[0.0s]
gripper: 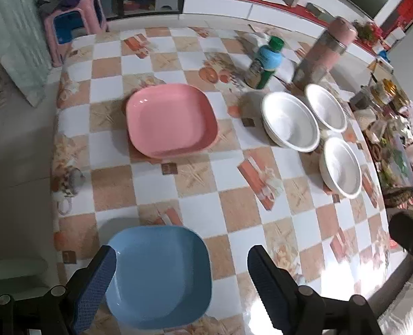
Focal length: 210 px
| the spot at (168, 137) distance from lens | 326 mm |
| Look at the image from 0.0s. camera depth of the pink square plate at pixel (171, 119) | 339 mm |
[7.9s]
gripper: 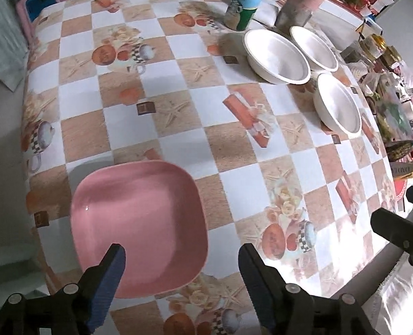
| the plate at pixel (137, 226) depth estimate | 215 mm |
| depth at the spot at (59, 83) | 235 mm |
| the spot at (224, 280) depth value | 232 mm |
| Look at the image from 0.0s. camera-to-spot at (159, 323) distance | 208 mm |
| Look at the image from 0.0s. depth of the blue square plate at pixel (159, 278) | 241 mm |
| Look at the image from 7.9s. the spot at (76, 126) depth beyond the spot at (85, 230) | 45 mm |
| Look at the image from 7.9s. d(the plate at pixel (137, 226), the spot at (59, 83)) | 243 mm |
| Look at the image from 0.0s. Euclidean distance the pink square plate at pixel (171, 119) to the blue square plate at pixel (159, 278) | 248 mm |
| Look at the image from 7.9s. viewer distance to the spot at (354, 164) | 344 mm |
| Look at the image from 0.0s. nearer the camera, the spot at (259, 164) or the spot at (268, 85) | The spot at (259, 164) |
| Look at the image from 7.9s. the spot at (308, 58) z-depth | 330 mm |
